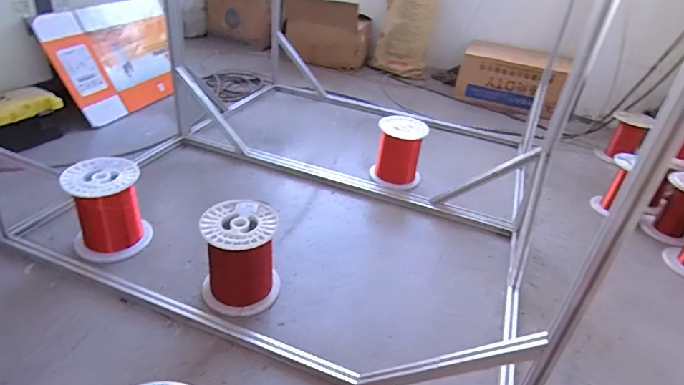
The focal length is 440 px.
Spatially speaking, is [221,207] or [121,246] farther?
[121,246]

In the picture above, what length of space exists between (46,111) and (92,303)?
995 mm

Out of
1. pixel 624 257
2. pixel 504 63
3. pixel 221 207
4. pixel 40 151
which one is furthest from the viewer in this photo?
pixel 504 63

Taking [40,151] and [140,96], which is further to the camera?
[140,96]

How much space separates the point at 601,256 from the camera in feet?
2.143

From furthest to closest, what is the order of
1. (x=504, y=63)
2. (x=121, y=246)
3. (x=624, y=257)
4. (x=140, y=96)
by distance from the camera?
(x=504, y=63) > (x=140, y=96) > (x=624, y=257) > (x=121, y=246)

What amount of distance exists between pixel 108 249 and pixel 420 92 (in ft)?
6.008

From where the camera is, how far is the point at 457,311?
4.076 feet

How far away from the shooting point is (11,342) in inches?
39.78

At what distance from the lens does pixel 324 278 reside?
51.32 inches

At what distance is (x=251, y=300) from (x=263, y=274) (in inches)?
3.10

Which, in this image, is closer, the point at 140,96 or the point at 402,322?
the point at 402,322

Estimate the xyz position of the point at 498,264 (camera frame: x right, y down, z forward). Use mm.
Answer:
(500, 230, 1407)

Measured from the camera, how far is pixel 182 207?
159.3 cm

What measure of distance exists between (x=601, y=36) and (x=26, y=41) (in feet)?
8.537

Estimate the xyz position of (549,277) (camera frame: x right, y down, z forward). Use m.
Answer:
(0.645, 0.264, 1.365)

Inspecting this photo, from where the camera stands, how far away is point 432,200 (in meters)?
1.643

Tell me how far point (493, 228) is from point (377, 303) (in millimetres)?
568

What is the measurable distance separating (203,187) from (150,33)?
1.066 metres

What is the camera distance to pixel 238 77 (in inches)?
98.54

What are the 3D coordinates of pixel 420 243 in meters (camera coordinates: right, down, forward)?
(0.266, 0.174, 1.498)

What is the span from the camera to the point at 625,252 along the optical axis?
1.478 meters

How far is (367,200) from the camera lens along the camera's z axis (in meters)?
1.676
